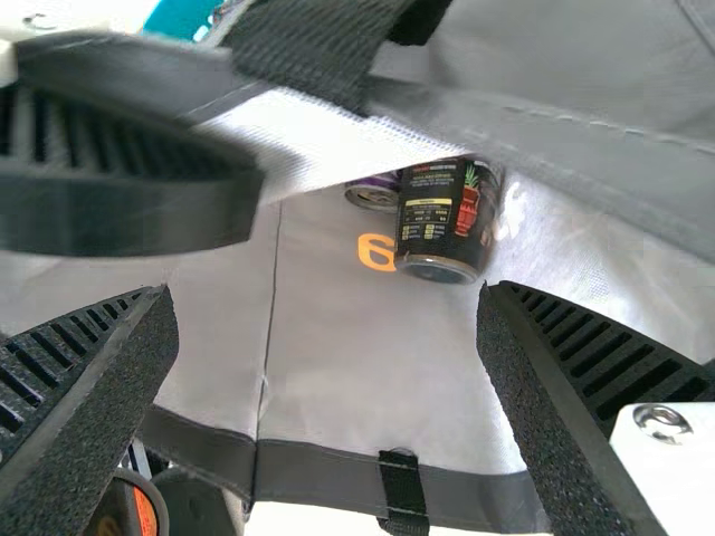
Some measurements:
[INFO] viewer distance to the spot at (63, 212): 90 millimeters.
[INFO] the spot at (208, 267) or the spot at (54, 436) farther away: The spot at (208, 267).
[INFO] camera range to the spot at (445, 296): 304 millimeters.
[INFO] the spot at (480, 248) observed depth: 287 millimeters.
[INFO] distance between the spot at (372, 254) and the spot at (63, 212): 244 millimeters.
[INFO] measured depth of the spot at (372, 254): 323 millimeters.
